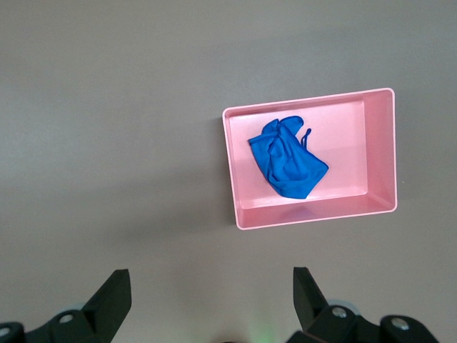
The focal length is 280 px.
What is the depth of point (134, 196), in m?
0.65
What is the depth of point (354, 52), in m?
0.59
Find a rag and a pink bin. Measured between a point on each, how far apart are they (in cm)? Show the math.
Rag: at (285, 158), depth ~ 59.9 cm
Pink bin: at (357, 143), depth ~ 62.1 cm
Gap across the image ~ 17.0 cm
Depth gap = 62.1 - 59.9 = 2.2 cm
Total distance = sqrt(gap across the image**2 + depth gap**2) = sqrt(17.0**2 + 2.2**2) = 17.1 cm
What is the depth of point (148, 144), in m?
0.63
